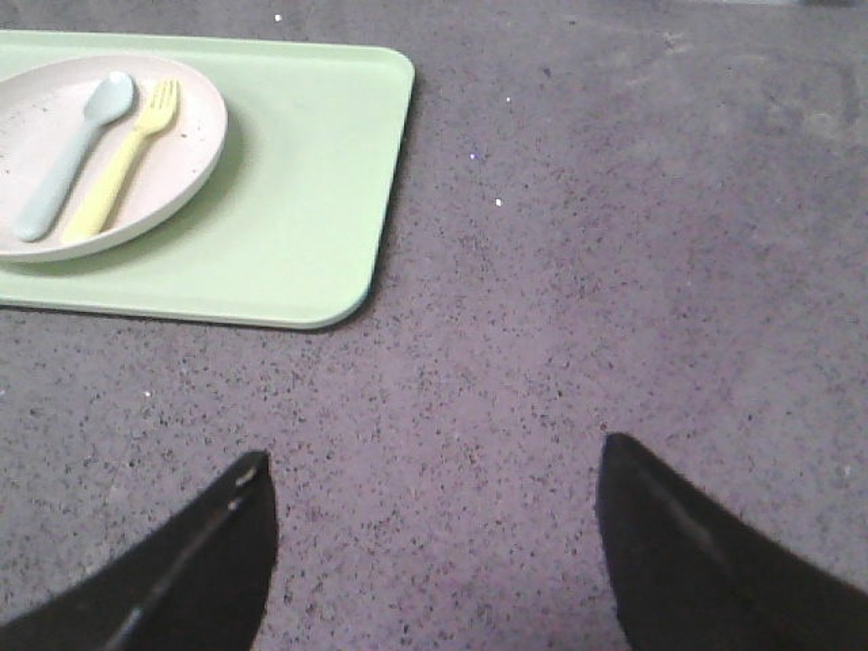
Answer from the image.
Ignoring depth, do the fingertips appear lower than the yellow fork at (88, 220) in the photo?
yes

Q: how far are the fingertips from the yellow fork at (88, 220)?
about 37.3 cm

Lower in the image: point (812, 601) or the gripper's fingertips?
point (812, 601)

